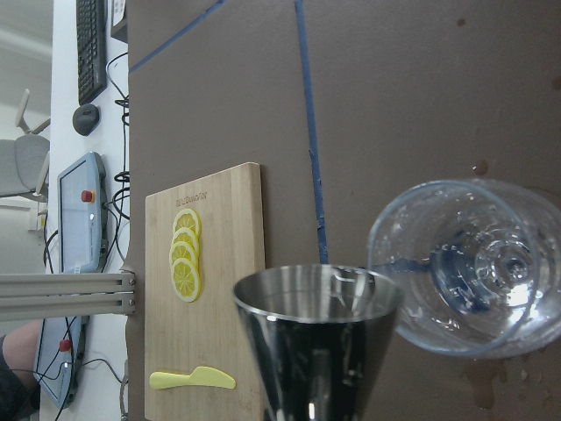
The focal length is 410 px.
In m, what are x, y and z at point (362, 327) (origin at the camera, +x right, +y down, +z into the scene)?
(0.031, 0.044, 0.156)

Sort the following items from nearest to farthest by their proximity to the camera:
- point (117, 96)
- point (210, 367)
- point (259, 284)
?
point (259, 284)
point (210, 367)
point (117, 96)

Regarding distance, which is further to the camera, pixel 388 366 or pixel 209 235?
pixel 209 235

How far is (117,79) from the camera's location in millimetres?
993

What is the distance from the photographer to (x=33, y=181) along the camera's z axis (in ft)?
6.048

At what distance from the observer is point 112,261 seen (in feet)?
3.107

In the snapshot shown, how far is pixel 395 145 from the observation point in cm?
38.0

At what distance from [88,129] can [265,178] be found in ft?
2.616

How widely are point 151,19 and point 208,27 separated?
18.2cm

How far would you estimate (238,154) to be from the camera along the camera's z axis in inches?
20.75

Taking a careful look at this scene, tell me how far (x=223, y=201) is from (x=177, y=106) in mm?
212

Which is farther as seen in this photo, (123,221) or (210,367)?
(123,221)

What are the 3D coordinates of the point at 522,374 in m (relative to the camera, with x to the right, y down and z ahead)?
(0.176, 0.118, 0.294)

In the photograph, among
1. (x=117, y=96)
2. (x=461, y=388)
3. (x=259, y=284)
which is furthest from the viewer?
(x=117, y=96)

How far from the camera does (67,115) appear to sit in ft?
3.995

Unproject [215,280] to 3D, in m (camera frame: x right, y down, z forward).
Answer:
(-0.082, 0.084, 0.511)

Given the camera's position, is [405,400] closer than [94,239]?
Yes

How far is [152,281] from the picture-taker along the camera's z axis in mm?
608

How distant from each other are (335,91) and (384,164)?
10.3 cm

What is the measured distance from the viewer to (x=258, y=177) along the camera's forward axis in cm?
49.3

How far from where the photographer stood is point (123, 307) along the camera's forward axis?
2.096 ft

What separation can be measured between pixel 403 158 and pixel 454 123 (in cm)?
5.2

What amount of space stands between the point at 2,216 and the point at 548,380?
2631mm
